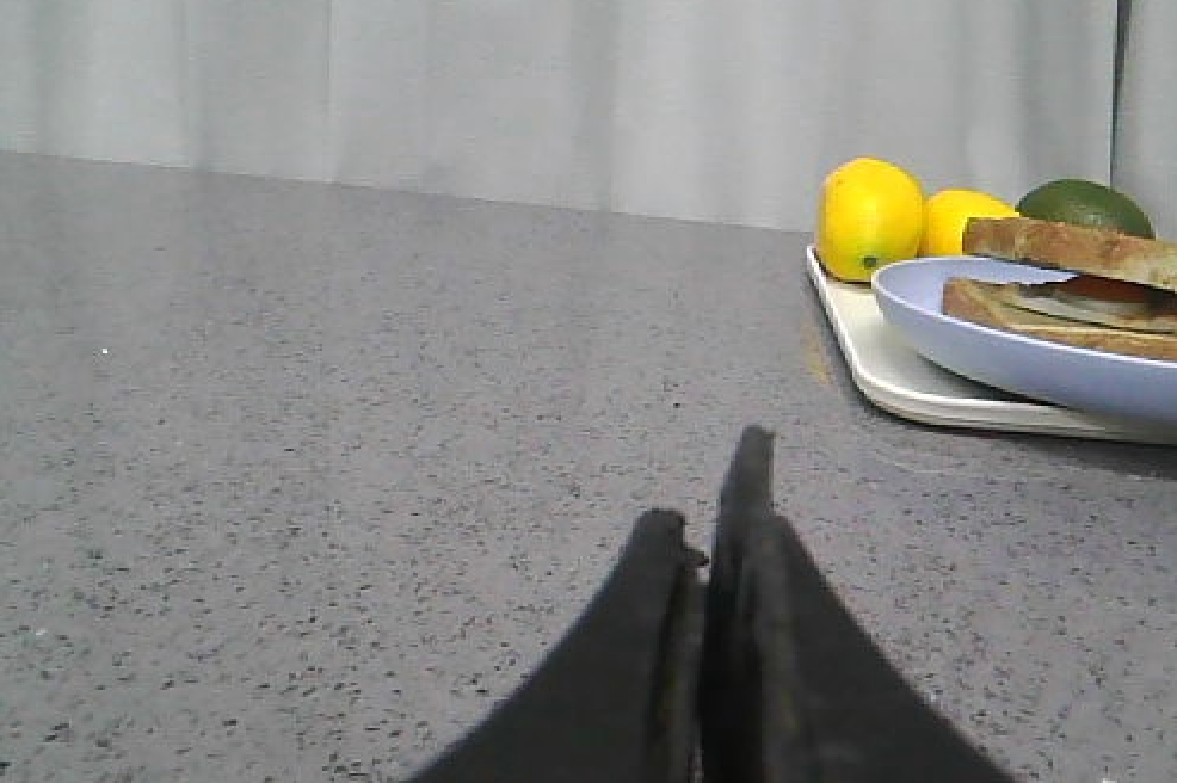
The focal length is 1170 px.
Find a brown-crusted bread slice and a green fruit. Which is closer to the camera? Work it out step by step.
Brown-crusted bread slice: at (1171, 266), depth ≈ 48.8 cm
Green fruit: at (1070, 199), depth ≈ 66.9 cm
Comparison: 48.8 < 66.9
Closer: brown-crusted bread slice
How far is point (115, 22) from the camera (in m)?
0.739
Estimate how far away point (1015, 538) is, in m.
0.386
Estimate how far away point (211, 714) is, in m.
0.261
